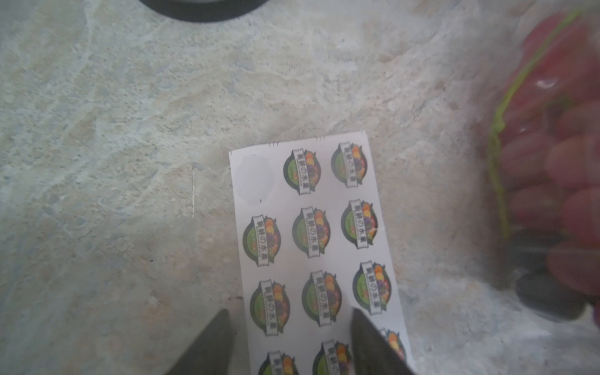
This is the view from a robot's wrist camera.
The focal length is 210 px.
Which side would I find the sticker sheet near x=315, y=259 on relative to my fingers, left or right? right
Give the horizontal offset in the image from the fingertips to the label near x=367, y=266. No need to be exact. right by 0.04 m
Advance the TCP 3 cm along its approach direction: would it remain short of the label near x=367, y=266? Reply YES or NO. NO
